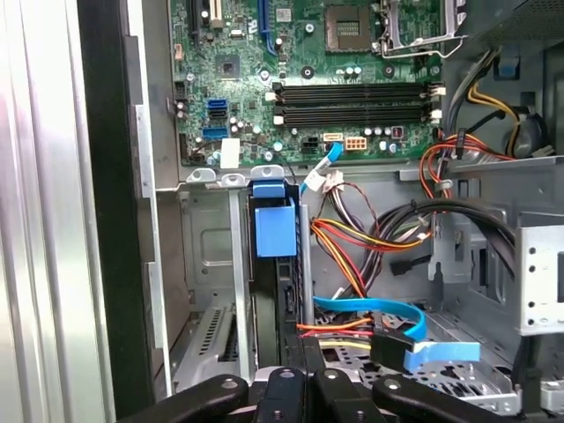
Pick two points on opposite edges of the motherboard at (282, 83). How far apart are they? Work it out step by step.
Real span: about 23.6 cm
Edge pixels: (174, 83), (439, 83)
Apparent span = 439 - 174 = 265 px
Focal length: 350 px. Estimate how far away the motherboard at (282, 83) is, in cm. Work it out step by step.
Distance = focal length * real span / apparent span = 350 * 23.6 / 265 = 31.2 cm
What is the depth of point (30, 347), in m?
0.34
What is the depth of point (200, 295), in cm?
34.0
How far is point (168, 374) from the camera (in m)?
0.18
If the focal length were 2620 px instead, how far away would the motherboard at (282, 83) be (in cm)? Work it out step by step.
Distance = focal length * real span / apparent span = 2620 * 23.6 / 265 = 233.3 cm
